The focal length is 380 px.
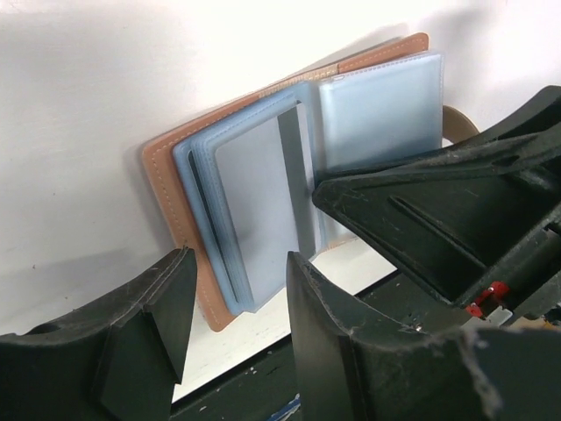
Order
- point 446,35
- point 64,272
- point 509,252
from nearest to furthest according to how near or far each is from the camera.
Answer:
point 64,272 < point 509,252 < point 446,35

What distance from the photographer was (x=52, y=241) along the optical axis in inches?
5.14

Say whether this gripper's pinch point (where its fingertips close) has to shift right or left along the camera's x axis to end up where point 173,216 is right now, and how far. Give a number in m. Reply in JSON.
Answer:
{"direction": "left", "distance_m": 0.028}

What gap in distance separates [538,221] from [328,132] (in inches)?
3.69

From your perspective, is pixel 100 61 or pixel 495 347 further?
pixel 100 61

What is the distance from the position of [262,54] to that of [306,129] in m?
0.039

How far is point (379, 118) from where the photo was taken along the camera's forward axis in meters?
0.194

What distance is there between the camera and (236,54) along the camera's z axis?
5.97 inches

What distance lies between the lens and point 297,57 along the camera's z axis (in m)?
0.171

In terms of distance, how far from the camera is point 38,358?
4.1 centimetres

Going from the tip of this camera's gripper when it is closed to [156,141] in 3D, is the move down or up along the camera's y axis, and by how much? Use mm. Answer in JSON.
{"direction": "up", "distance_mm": 44}

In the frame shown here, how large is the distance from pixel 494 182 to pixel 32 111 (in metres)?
0.174

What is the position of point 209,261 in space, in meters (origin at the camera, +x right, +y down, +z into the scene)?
(-0.033, 0.024, 0.172)

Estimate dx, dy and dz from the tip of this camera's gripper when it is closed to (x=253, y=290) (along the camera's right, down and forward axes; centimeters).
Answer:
(0.3, 2.1, 3.9)

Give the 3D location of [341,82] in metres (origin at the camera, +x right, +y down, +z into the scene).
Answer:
(0.028, -0.059, 0.177)

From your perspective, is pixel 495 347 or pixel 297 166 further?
pixel 297 166

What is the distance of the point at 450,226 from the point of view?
172 mm

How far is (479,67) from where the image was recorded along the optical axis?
10.76 inches

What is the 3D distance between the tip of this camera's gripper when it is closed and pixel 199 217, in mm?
26

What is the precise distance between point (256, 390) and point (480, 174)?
183 mm

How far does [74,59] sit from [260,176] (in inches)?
3.32

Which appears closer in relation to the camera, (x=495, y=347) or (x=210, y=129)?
(x=495, y=347)

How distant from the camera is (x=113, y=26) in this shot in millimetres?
120

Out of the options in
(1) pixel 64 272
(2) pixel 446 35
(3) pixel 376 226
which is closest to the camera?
(1) pixel 64 272

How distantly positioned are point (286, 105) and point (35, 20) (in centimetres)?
9.6

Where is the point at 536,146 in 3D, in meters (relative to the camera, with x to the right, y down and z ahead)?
(0.099, -0.025, 0.155)

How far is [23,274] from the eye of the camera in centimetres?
12.8
